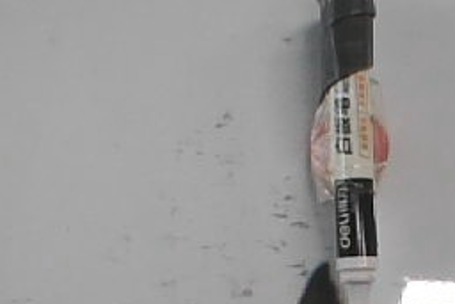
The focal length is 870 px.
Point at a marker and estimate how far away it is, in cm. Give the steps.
Pixel: (351, 141)
Edge pixels: (311, 152), (386, 152)
Apparent span = 386 - 311 = 75 px
True span: about 2.8 cm
Distance = focal length * true span / apparent span = 870 * 2.8 / 75 = 32.5 cm
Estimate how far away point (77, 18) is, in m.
0.35
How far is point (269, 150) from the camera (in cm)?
34.1
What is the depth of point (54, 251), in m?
0.34
